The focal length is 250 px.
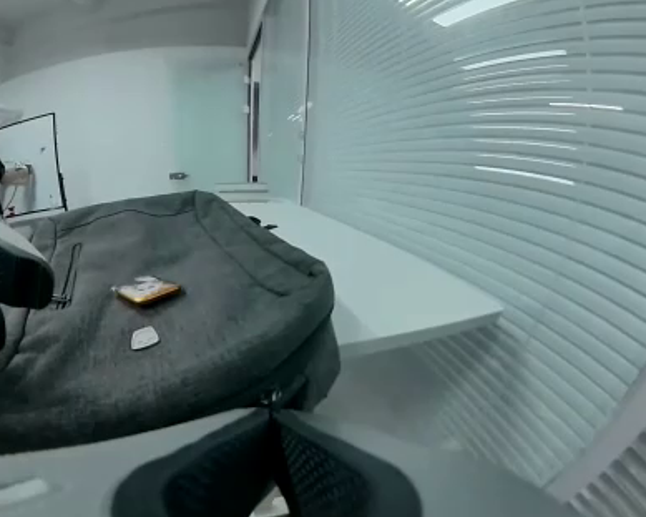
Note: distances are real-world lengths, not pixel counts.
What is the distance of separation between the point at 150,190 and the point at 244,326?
10.043 ft

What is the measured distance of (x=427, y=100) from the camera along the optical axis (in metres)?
0.452

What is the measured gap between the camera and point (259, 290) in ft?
0.695

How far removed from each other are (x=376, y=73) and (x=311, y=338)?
690 mm

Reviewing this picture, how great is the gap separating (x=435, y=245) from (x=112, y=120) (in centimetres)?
327.6

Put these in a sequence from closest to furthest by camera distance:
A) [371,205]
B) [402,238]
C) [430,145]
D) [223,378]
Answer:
1. [223,378]
2. [430,145]
3. [402,238]
4. [371,205]

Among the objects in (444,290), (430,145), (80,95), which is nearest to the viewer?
(444,290)

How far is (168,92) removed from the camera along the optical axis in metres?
2.184

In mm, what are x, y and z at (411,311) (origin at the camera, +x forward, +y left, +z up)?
(274, -99, -57)

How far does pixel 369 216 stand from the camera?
667 mm

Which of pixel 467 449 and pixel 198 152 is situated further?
pixel 198 152

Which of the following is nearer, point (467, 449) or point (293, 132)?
point (467, 449)

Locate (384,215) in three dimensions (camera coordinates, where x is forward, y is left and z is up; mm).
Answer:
(611, -149, 104)

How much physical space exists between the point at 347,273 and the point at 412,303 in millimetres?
103

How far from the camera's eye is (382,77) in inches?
21.98

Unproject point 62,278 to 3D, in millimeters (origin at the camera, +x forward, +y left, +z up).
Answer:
(174, 264, -13)

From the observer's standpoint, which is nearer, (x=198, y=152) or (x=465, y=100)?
(x=465, y=100)

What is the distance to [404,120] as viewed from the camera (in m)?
0.518

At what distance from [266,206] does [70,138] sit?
2941 mm

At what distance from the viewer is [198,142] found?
97.83 inches

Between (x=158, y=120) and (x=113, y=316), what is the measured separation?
120.54 inches

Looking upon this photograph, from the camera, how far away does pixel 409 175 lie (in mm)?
526

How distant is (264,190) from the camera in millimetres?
1114
